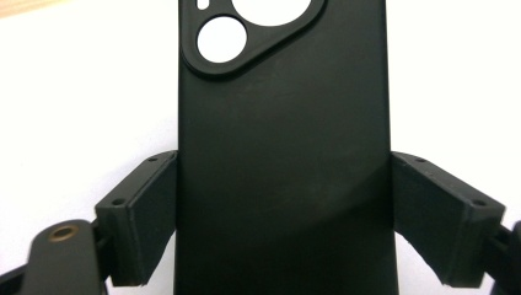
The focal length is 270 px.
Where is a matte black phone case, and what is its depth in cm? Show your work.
Pixel: (284, 198)
Edge pixels: (180, 147), (388, 147)
Span in pixels = 388 - 180 = 208 px
Real span ≈ 6.8 cm
Distance from the camera = focal length * real span / span in pixels = 270 * 6.8 / 208 = 8.8 cm
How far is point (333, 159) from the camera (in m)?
0.085
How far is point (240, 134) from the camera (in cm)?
8.0
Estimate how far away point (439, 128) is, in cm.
19.2
